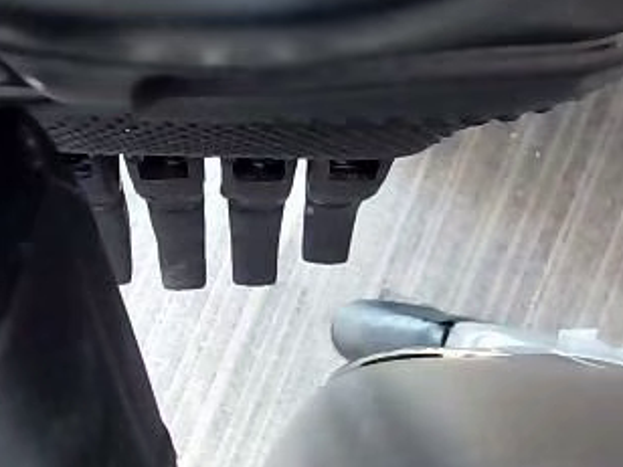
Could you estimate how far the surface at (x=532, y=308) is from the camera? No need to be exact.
Roughly 60 cm.

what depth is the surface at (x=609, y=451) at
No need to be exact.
Roughly 11 cm.

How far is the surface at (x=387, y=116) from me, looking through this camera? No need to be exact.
Roughly 8 cm.

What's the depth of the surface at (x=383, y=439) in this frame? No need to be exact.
Roughly 12 cm.

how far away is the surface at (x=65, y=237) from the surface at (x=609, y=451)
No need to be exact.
Roughly 10 cm.

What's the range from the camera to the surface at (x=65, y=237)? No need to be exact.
Roughly 6 cm.

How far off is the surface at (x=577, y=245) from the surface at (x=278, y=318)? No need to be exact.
Roughly 29 cm.

